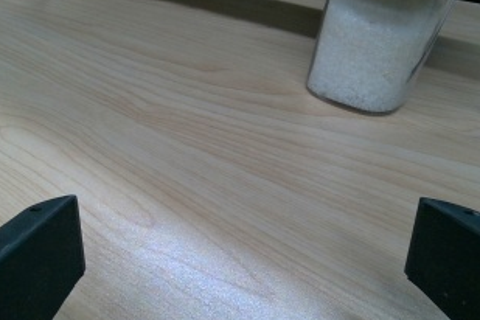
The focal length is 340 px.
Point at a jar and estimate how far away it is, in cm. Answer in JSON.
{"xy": [379, 30], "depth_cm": 23.9}
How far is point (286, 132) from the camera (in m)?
0.26
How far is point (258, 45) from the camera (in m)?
0.37
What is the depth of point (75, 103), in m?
0.27
